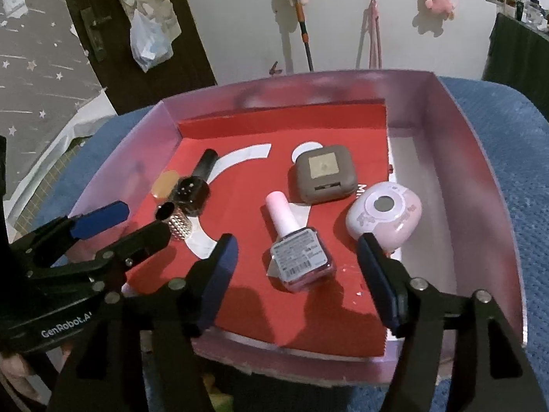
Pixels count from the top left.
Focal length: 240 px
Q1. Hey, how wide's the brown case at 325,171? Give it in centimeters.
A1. 5

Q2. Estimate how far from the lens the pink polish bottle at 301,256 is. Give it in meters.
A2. 0.14

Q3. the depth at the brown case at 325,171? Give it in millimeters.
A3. 186

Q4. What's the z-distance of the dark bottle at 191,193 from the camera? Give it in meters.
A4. 0.20

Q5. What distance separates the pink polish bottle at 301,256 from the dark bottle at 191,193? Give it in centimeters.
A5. 12

